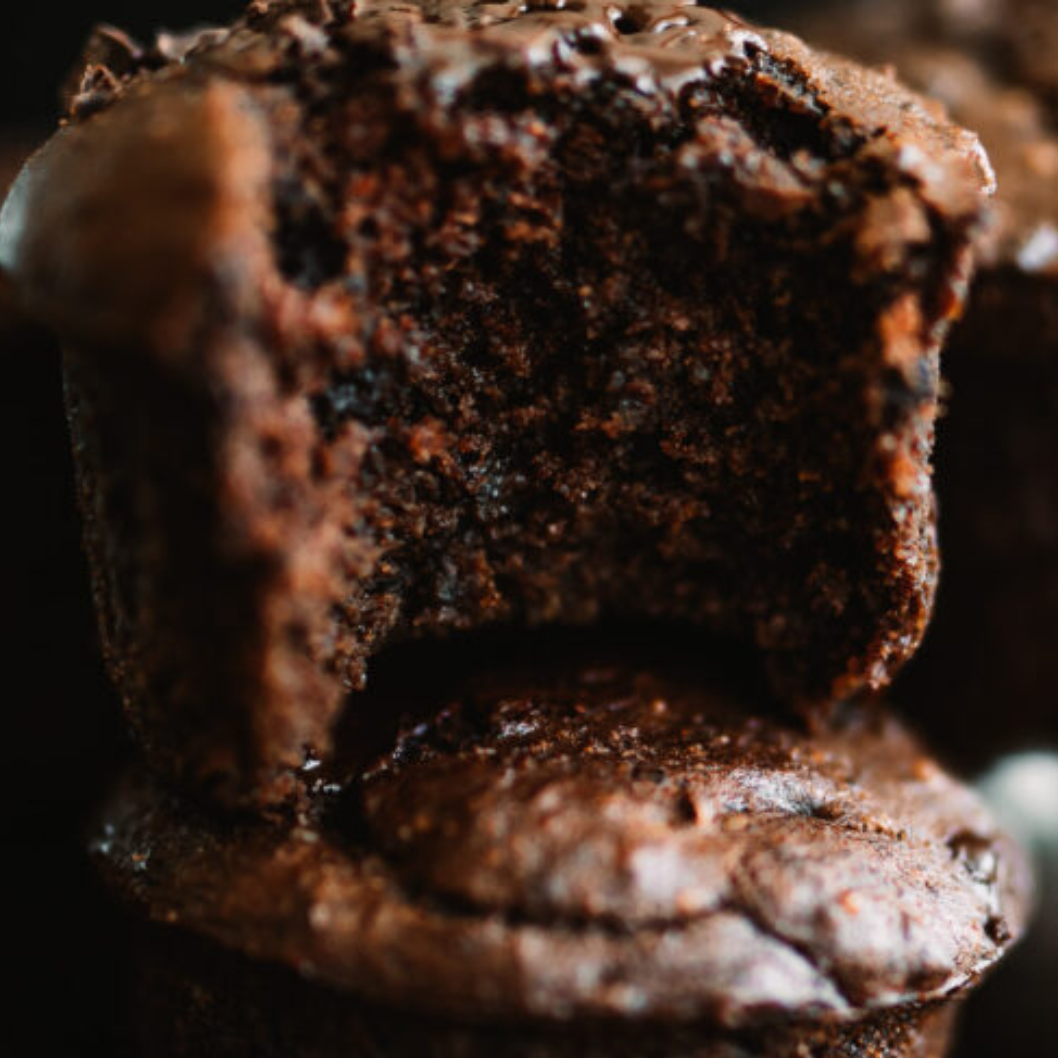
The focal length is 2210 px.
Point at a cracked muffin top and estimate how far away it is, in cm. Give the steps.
Position in the image: (598, 861)
Edges: (98, 854), (1019, 861)
Apparent size = √((1019 - 98)² + (861 - 854)²) = 921 px
Actual size ≈ 6.6 cm
Depth = focal length · actual size / apparent size = 2210 · 6.6 / 921 = 15.8 cm
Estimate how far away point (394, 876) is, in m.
0.15
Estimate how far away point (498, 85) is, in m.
0.15
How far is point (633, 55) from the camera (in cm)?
15.6
